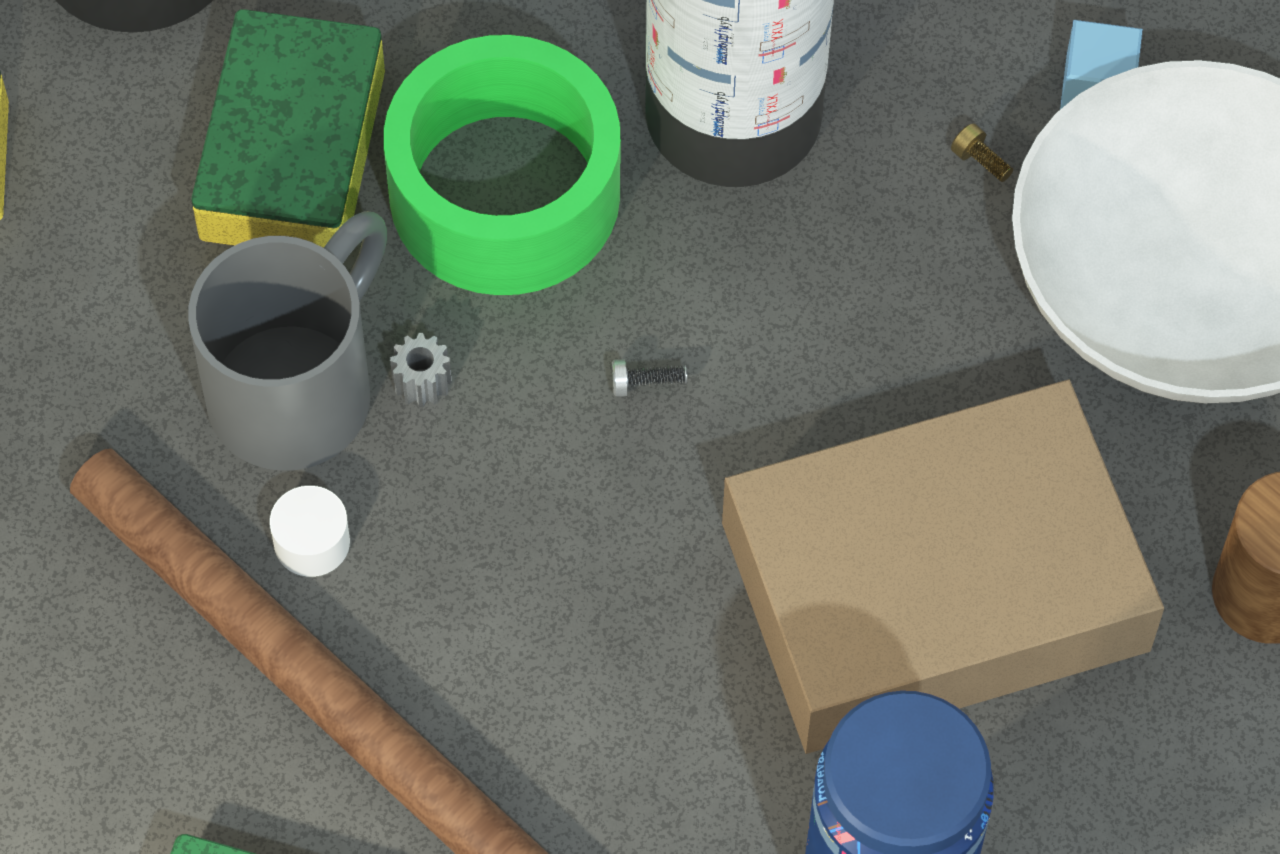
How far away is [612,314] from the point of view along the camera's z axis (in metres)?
1.599

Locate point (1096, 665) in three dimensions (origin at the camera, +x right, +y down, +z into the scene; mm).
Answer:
(181, 95, 1526)

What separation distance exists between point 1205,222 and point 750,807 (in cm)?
32.6

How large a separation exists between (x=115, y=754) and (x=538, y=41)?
0.345 m

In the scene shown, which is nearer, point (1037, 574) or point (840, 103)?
point (1037, 574)

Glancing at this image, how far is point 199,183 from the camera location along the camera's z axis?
1.587 meters

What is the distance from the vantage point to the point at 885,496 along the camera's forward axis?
59.58 inches

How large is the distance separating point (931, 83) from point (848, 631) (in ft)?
0.928

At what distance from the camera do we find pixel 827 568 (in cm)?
149.9

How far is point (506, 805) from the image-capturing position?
1502 mm

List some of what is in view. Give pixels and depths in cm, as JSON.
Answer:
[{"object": "cylinder", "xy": [310, 531], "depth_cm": 153.1}, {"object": "mug", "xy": [283, 334], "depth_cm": 159.0}]

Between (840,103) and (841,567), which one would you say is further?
(840,103)

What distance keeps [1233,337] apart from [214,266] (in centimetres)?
42.1

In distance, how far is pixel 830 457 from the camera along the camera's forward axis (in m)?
1.521

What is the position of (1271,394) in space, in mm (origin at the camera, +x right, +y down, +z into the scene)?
(254, -13, 1543)

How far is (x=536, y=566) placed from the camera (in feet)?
5.078

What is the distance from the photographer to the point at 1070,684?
1.526 meters

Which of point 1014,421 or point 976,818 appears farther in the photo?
point 1014,421
